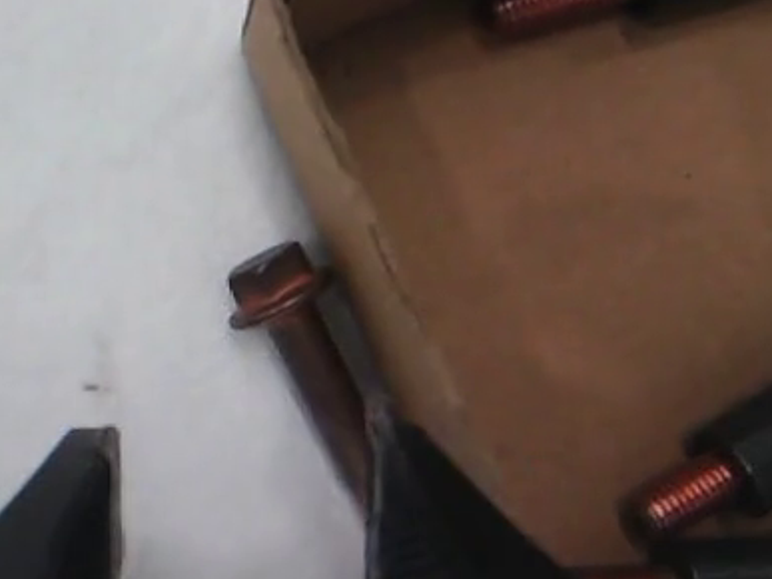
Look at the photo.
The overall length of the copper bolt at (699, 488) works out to 0.9 inches.
